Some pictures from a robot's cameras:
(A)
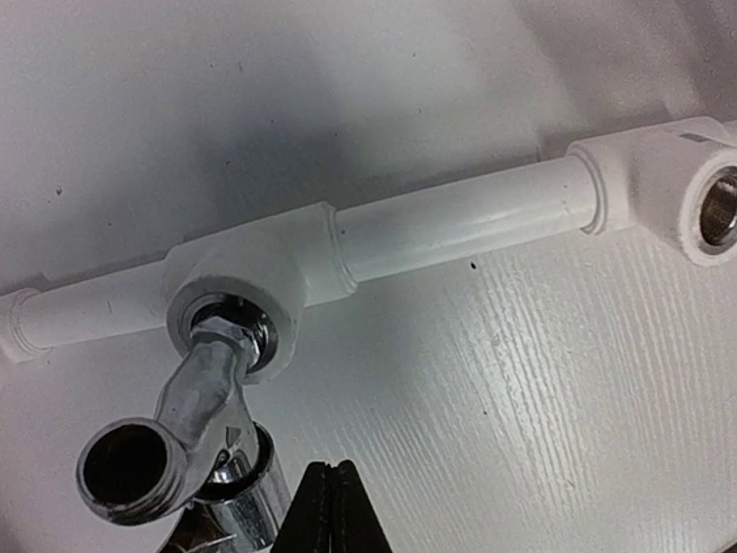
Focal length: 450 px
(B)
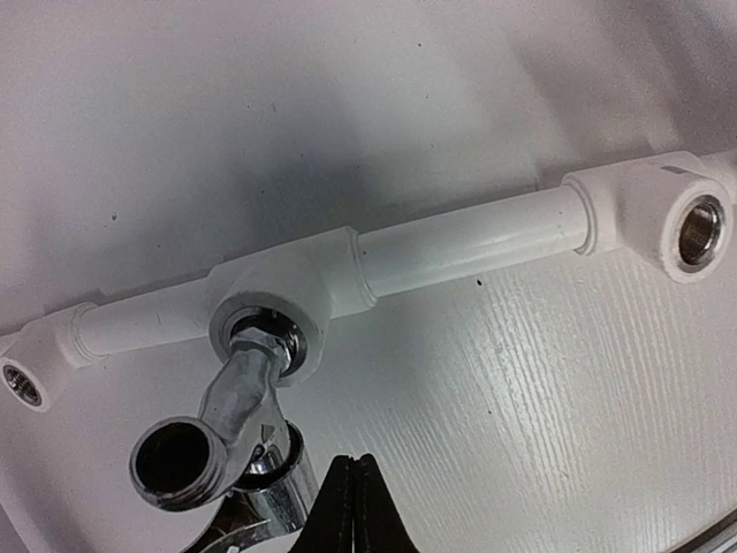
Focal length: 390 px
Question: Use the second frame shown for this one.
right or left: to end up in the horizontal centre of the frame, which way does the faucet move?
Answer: right

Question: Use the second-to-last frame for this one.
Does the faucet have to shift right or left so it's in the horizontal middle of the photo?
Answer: right

